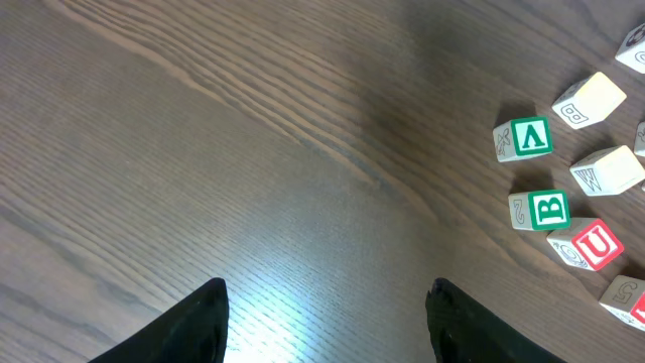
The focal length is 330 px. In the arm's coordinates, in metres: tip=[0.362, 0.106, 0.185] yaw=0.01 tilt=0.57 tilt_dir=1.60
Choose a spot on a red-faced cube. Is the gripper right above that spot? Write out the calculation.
Red-faced cube: at (588, 246)
Going straight down, the gripper lands at: (326, 246)
Offset right in the picture ≈ 0.203 m
Offset up in the picture ≈ 0.004 m
Picture right, in the arm's axes = (cos(yaw), sin(yaw)) = (cos(0.01), sin(0.01)) = (1.000, 0.010)
Picture up, in the arm's axes = (-sin(yaw), cos(yaw)) = (-0.010, 1.000)
Move = offset right * picture right + offset up * picture up = 0.203 * (1.000, 0.010) + 0.004 * (-0.010, 1.000) = (0.203, 0.006) m
New position = tip + move = (0.362, 0.106) + (0.203, 0.006) = (0.565, 0.112) m
Distance to move = sqrt(0.203^2 + 0.006^2) = 0.203 m
Lined up (within 0.02 m)? 0.203 >= 0.02, so no
